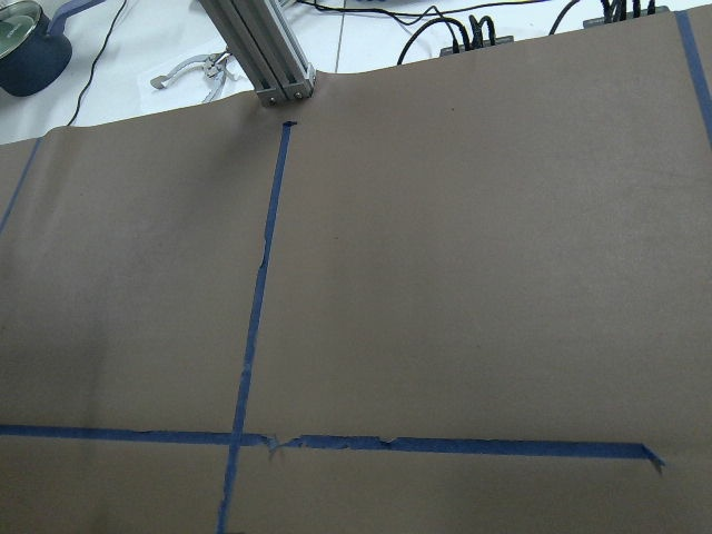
Query: If you measured from the camera, how much farther would the surface at column 401, row 90 be than the surface at column 583, row 166?
Options: 20.8 centimetres | 14.8 centimetres | 10.5 centimetres | 29.2 centimetres
Result: 10.5 centimetres
Query: Tell me which of the surface at column 475, row 87 and the surface at column 688, row 286 sits nearer to the lens.
Options: the surface at column 688, row 286 | the surface at column 475, row 87
Result: the surface at column 688, row 286
Query: which of the surface at column 322, row 39 and the surface at column 444, row 296 does the camera see from farther away
Options: the surface at column 444, row 296 | the surface at column 322, row 39
Result: the surface at column 322, row 39
Query: Find the depth of the surface at column 431, row 52.
Options: 585.6 centimetres | 68.6 centimetres | 286.6 centimetres | 140.2 centimetres
Result: 68.6 centimetres
